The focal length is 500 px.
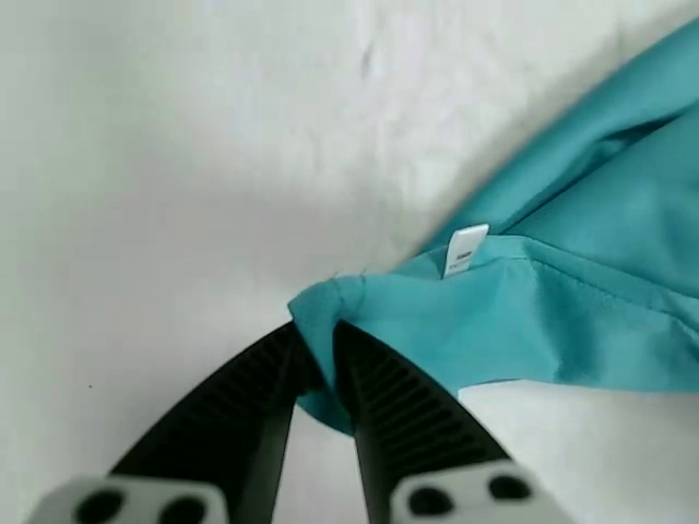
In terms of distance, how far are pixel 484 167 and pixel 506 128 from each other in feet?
0.051

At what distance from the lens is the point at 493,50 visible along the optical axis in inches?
6.98

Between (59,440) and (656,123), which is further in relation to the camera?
(59,440)

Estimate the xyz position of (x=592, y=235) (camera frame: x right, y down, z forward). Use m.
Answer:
(0.086, -0.007, 0.169)

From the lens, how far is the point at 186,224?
0.684 feet

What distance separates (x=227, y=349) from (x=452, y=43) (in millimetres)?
149

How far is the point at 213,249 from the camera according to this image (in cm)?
20.8

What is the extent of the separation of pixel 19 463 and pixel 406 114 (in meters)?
0.240

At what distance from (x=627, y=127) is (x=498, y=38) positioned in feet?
0.174

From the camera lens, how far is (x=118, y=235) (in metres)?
0.214

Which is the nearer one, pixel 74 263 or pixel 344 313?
pixel 344 313

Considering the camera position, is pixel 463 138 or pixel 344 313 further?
pixel 463 138

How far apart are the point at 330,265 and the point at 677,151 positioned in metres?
0.125

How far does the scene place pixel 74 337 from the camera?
0.733 ft

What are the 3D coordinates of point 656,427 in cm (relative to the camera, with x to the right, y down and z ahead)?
(11.7, 6.3, 18.2)

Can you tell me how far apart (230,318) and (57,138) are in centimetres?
10.7

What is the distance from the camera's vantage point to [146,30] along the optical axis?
0.200 m

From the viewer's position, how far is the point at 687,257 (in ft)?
0.540

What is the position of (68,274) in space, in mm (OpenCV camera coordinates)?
(-119, 8, 220)

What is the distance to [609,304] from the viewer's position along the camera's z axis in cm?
16.9

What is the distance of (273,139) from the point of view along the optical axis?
0.649ft
